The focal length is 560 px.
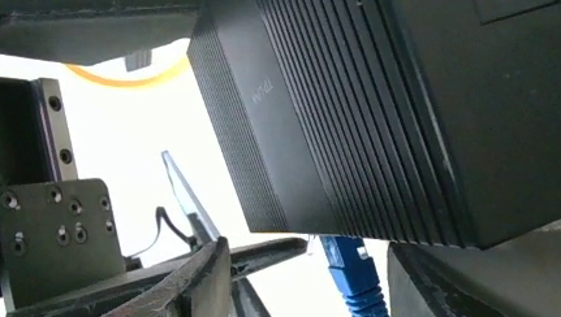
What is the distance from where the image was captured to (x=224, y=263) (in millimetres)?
133

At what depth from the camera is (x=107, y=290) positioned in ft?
0.552

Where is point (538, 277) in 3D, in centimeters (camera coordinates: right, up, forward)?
(4.5, -2.1, 9.4)

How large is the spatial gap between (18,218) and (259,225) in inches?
3.03

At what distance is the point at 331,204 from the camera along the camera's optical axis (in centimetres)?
10.4

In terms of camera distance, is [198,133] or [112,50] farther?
[198,133]

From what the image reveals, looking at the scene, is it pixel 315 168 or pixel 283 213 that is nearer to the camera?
pixel 315 168

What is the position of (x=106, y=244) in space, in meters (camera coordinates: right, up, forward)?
(-0.064, -0.032, 0.212)

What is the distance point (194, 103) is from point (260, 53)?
0.938 ft

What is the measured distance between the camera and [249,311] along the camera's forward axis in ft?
1.631

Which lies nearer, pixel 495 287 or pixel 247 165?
pixel 495 287

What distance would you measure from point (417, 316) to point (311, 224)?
0.096 ft

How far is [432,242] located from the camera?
71 millimetres

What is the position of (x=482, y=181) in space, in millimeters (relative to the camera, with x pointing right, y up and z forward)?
(22, -2, 60)

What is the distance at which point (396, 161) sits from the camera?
7.3 cm

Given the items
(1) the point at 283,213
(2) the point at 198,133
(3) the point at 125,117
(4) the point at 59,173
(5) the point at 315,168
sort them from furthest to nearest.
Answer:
1. (3) the point at 125,117
2. (2) the point at 198,133
3. (4) the point at 59,173
4. (1) the point at 283,213
5. (5) the point at 315,168

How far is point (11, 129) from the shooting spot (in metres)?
0.208

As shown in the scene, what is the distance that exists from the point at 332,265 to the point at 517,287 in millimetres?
54

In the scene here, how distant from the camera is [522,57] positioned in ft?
0.197

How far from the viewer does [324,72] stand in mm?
87

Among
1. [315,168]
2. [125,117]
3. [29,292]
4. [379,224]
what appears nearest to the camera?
[379,224]

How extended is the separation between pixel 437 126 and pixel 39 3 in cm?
13.6
